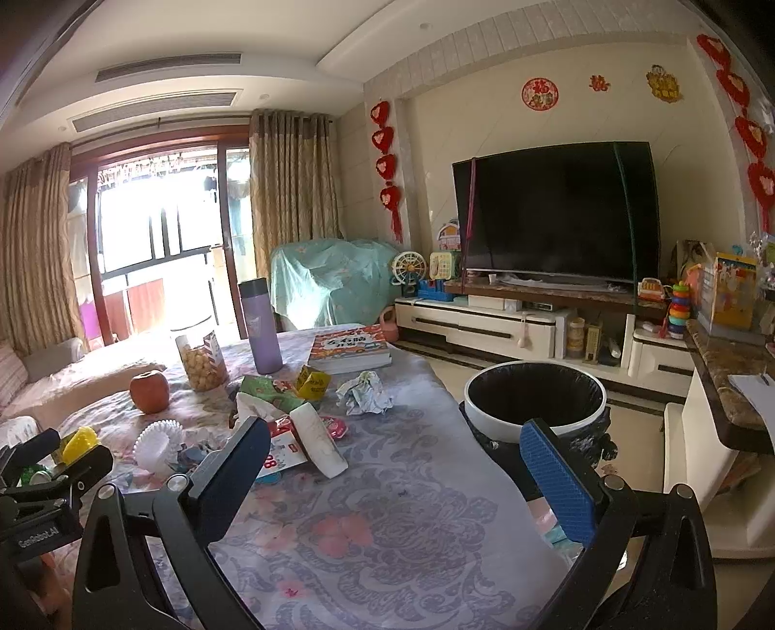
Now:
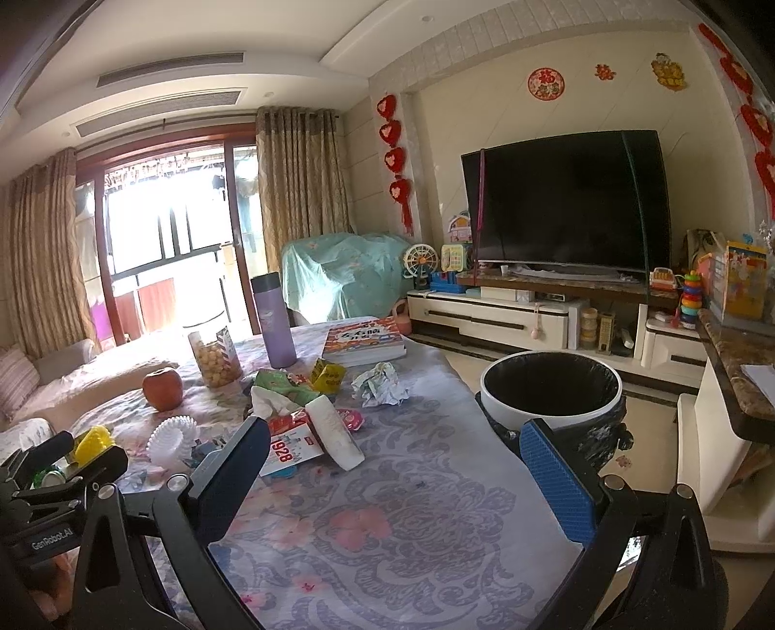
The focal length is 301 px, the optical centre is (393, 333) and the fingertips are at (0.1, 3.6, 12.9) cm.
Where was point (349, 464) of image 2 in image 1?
[332, 471]
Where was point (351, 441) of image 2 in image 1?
[334, 449]
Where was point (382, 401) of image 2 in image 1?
[366, 410]
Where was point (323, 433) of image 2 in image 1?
[307, 440]
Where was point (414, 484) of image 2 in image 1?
[397, 493]
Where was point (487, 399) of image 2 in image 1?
[471, 408]
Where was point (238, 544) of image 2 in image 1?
[222, 549]
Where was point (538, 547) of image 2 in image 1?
[520, 556]
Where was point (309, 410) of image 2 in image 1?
[294, 417]
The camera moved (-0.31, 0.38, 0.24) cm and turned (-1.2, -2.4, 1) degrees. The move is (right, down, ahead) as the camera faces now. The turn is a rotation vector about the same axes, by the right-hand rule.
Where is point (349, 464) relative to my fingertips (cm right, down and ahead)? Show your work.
In image 1: (332, 471)
Lens distortion: small
With the camera's turn undone = (332, 471) rotated by (1.2, 2.4, -1) degrees = (348, 463)
Shift in x = 348 - 349 = -1 px, too small to triangulate
Depth by eye ≈ 28.5 cm
Right of the camera ≈ -4.5 cm
Down from the camera ≈ 13.4 cm
From the fingertips = (right, down, depth) - fingertips = (-4.5, 13.4, 28.5) - (0.1, 3.6, 12.9) = (-4.6, 9.8, 15.6) cm
Would closing now pinch that exact spot? no
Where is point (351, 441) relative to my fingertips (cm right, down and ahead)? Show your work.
In image 1: (334, 449)
Lens distortion: small
With the camera's turn undone = (334, 449) rotated by (1.2, 2.4, -1) degrees = (349, 442)
Shift in x = 349 - 351 = -2 px, too small to triangulate
Depth by eye ≈ 30.0 cm
Right of the camera ≈ -4.4 cm
Down from the camera ≈ 11.4 cm
From the fingertips = (right, down, depth) - fingertips = (-4.4, 11.4, 30.0) - (0.1, 3.6, 12.9) = (-4.5, 7.8, 17.1) cm
Would closing now pinch that exact spot? no
